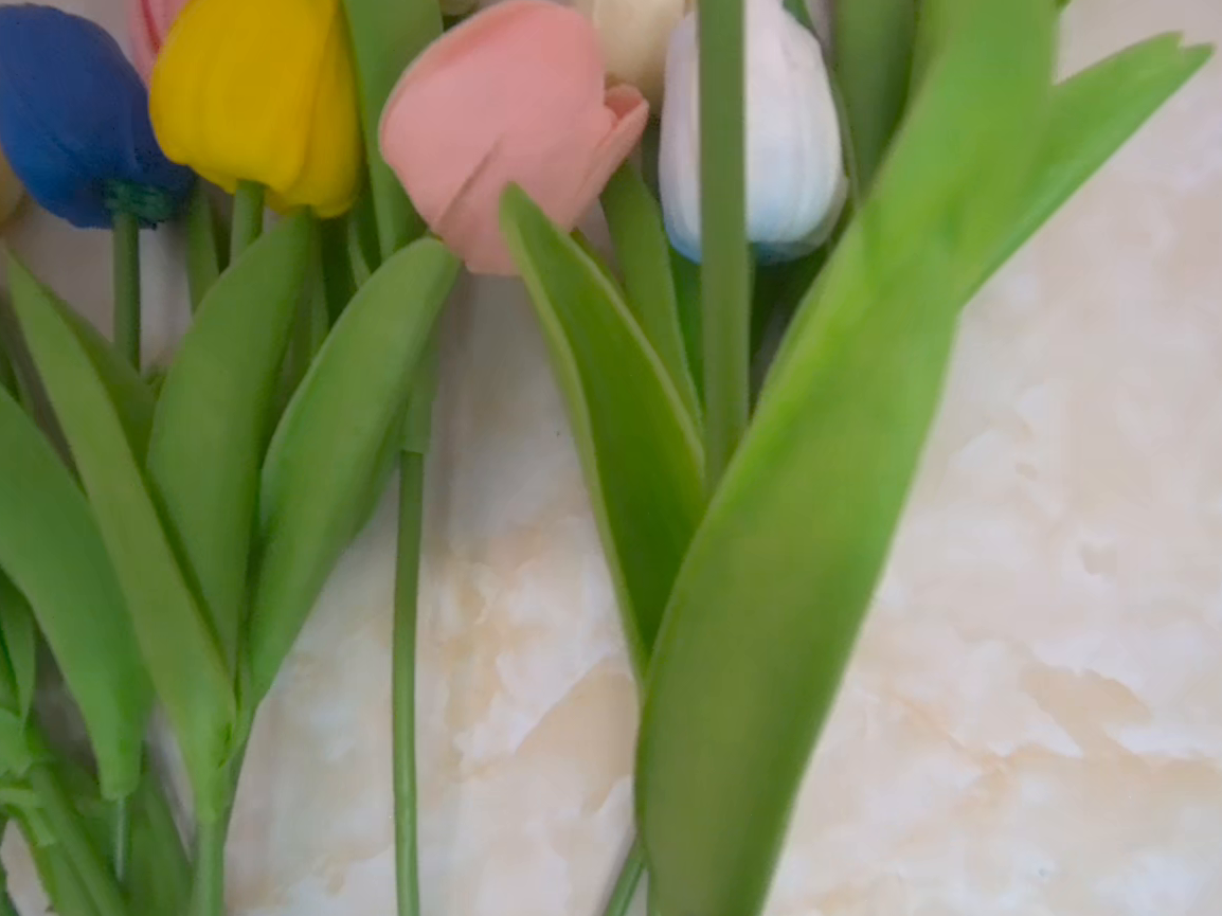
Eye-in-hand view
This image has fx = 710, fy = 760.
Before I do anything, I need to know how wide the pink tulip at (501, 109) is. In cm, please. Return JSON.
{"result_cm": 4.1}
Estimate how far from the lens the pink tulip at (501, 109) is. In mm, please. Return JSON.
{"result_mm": 117}
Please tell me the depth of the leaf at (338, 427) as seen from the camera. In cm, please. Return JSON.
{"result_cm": 13.6}
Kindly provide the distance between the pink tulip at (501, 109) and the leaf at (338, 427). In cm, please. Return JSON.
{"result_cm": 6.1}
